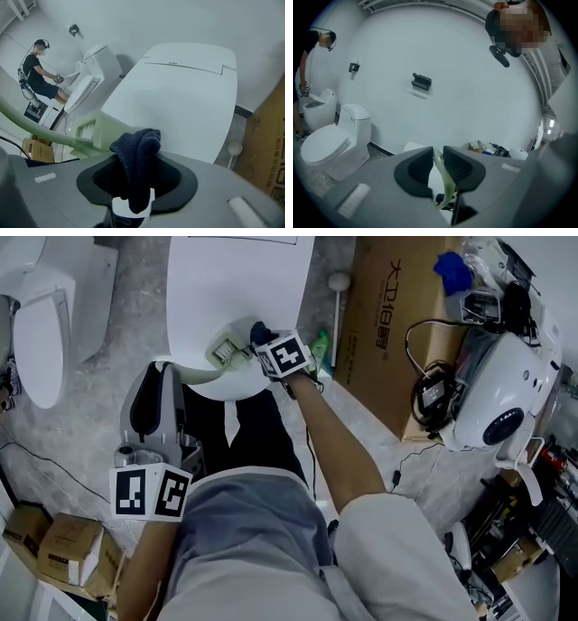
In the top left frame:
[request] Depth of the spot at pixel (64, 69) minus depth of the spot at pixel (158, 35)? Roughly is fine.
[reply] 1.03 meters
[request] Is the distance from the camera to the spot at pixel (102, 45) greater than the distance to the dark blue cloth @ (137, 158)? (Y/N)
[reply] Y
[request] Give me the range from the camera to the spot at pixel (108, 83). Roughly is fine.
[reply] 0.74 meters
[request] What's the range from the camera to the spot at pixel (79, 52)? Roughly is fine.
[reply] 1.37 meters
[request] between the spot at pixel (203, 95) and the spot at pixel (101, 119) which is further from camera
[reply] the spot at pixel (203, 95)
